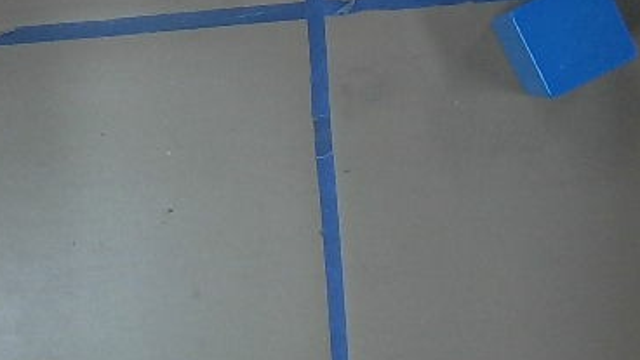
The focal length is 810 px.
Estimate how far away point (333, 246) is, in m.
0.472
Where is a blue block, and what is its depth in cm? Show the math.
Pixel: (566, 39)
Edge pixels: (511, 65), (618, 11)
Apparent size = sqrt((618 - 511)^2 + (65 - 11)^2) = 120 px
Real size: about 6.1 cm
Depth = focal length * real size / apparent size = 810 * 6.1 / 120 = 41.2 cm
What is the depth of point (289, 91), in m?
0.464
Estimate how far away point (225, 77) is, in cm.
46.5
